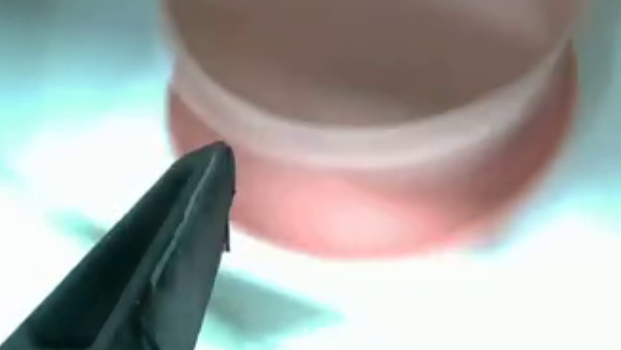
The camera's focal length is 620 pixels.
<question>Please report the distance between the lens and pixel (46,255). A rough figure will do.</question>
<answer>286 millimetres.</answer>
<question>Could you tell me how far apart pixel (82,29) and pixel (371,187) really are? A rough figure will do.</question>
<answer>180 millimetres.</answer>
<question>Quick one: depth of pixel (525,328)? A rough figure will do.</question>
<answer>219 millimetres.</answer>
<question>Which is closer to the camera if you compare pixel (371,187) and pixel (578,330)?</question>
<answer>Pixel (578,330).</answer>
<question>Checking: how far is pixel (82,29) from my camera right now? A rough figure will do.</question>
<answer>341 millimetres.</answer>
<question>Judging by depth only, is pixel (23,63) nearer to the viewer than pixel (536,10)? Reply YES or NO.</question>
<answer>NO.</answer>
